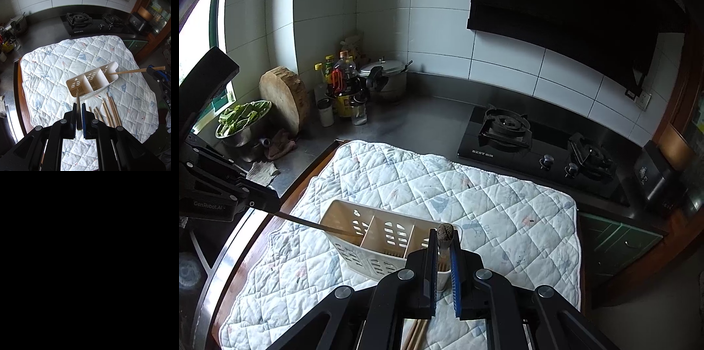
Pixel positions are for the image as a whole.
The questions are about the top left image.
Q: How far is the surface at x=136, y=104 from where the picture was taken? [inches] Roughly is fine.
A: 16 in.
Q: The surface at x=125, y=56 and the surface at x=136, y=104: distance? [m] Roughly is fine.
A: The distance is about 0.33 m.
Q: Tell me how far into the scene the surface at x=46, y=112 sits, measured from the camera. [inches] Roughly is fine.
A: Close to 13 in.
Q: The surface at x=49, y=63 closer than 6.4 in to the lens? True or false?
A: false
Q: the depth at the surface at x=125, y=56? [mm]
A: The camera is 489 mm from the surface at x=125, y=56.
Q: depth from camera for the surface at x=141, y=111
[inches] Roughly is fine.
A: It's roughly 15 in from the lens.
